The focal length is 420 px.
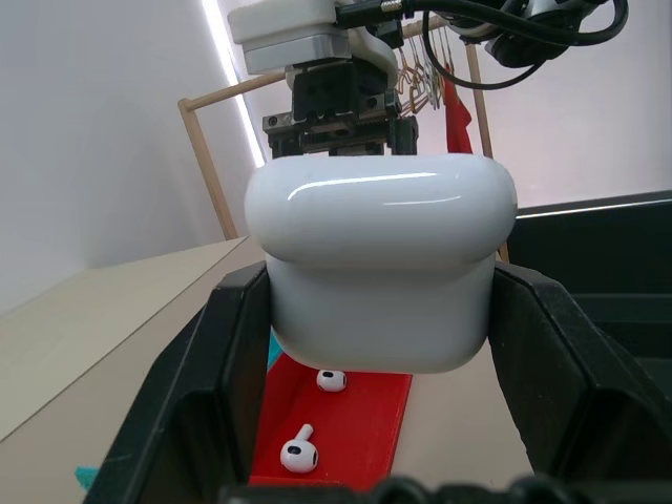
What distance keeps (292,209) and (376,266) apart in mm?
20

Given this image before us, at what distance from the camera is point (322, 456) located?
20.8cm

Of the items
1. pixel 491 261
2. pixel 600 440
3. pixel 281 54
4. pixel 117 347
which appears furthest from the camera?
pixel 117 347

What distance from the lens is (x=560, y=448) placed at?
6.4 cm

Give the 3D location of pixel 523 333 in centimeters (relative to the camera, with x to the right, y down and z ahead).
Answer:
(3.5, 1.5, 7.6)

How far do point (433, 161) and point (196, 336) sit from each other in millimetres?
53

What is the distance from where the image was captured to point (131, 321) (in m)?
0.49

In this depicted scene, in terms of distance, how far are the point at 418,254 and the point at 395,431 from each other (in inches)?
6.20

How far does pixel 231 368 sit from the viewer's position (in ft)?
0.21

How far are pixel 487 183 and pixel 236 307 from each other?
0.05 m

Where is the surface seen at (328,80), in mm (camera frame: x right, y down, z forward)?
(-4, -76, 180)

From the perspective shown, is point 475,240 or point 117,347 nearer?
point 475,240

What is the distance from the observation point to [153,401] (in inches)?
2.39

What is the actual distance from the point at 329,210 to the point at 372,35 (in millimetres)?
139

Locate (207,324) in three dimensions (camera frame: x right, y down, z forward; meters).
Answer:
(-0.023, 0.013, 0.071)

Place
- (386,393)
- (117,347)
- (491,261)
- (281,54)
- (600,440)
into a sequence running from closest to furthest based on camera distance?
1. (600,440)
2. (491,261)
3. (281,54)
4. (386,393)
5. (117,347)

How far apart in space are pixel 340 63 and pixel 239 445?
6.23 inches

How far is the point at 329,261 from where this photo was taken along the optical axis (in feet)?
0.26

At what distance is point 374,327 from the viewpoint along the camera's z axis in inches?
3.54

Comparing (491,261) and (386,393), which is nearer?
(491,261)

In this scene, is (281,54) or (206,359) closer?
(206,359)

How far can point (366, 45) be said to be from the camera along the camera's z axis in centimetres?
17.8

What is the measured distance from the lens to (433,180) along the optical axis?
0.242 feet
